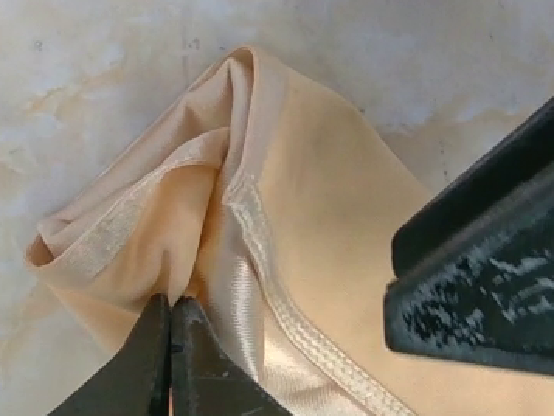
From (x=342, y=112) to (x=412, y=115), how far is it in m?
0.031

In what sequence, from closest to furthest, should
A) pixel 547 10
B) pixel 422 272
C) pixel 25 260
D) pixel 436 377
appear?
1. pixel 422 272
2. pixel 25 260
3. pixel 436 377
4. pixel 547 10

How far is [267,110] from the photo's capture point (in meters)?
0.164

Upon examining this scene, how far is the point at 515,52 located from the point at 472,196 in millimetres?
100

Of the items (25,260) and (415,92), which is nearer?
(25,260)

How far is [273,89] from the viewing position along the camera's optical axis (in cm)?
16.8

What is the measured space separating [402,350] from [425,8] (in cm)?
12.2

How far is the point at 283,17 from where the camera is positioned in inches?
7.66

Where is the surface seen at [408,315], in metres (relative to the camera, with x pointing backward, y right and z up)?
(-0.119, 0.022, -0.019)

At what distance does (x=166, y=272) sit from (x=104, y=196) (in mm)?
38

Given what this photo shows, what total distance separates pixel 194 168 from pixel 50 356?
0.069 metres

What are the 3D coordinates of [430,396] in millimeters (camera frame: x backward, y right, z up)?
(-193, 42, -53)

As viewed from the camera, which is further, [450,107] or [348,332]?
[450,107]

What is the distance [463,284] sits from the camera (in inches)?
4.48

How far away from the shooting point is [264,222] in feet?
0.499

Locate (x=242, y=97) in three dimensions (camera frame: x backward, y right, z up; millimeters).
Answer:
(-163, -9, 27)

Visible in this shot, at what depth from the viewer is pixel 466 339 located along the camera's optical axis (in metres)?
0.117

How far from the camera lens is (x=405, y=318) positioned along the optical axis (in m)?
0.119

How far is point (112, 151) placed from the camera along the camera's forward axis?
17.9 cm

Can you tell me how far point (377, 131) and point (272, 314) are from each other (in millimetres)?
70

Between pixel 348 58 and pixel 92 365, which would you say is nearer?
pixel 92 365

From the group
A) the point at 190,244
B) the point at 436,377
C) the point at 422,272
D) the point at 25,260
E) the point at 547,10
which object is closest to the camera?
the point at 422,272

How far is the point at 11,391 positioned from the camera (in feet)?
0.555
